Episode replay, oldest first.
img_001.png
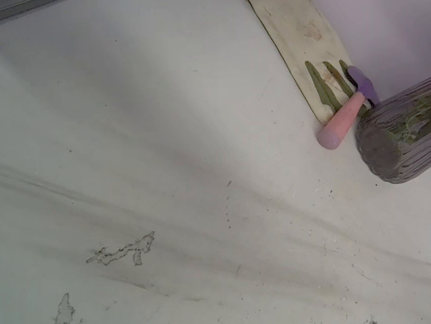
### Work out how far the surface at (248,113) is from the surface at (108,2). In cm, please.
16.2 cm.

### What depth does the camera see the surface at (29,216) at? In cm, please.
24.3 cm.

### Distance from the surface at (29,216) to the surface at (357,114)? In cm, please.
37.5 cm.

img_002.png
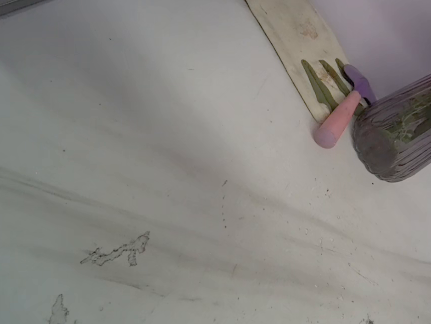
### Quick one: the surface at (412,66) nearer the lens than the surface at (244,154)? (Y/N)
N.

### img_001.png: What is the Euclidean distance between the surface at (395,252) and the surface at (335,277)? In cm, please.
11.1 cm.

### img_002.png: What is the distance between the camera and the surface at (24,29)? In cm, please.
29.7 cm.

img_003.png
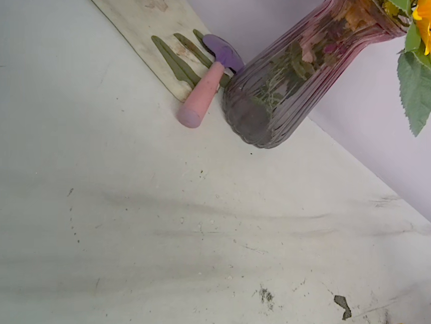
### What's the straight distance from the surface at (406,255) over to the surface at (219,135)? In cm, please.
38.0 cm.

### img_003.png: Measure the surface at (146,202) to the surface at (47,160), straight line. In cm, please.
8.3 cm.

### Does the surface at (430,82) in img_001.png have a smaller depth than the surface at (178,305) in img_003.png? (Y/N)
N.

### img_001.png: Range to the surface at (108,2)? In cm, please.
34.4 cm.

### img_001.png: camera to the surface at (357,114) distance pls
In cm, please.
43.3 cm.

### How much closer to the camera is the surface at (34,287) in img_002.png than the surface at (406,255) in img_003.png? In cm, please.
29.9 cm.

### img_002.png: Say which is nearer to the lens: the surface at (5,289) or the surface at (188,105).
The surface at (5,289).

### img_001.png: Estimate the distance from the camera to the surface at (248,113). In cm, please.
36.3 cm.

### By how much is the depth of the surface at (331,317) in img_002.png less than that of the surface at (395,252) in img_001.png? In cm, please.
7.2 cm.

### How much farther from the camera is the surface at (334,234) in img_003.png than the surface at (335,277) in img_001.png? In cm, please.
12.7 cm.

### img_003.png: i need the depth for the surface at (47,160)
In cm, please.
30.1 cm.

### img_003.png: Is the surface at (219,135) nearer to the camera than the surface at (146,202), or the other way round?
The surface at (146,202).

